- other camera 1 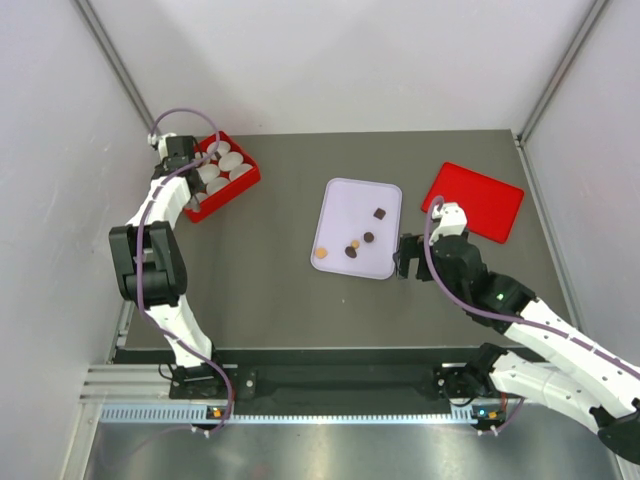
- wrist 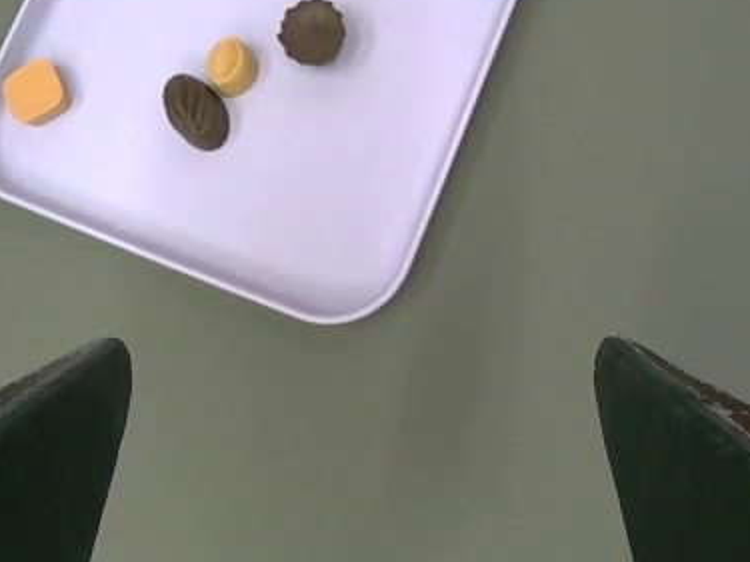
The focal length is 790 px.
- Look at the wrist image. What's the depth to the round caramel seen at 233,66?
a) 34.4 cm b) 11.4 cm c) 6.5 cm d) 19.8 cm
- a
